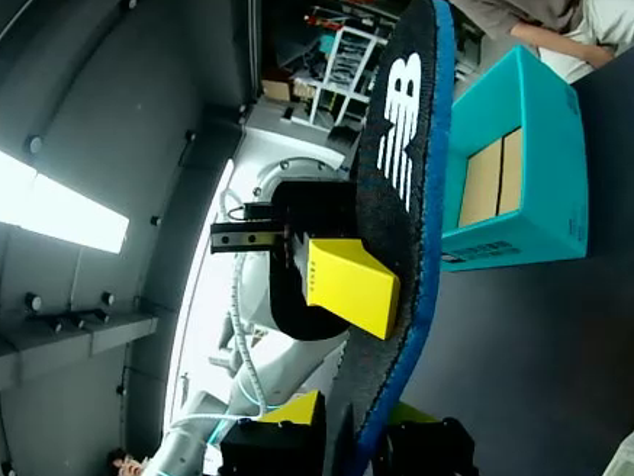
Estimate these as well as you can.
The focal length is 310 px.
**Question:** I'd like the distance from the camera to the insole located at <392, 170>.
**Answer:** 9.1 centimeters

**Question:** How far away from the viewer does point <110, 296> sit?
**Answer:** 335.5 centimeters

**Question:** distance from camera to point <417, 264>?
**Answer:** 7.1 centimeters

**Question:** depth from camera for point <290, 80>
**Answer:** 425.6 centimeters

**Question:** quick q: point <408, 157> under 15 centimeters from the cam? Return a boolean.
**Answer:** true

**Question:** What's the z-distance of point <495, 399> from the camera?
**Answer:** 35.0 centimeters

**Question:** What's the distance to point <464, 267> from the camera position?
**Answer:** 54.1 centimeters

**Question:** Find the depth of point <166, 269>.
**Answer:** 451.8 centimeters

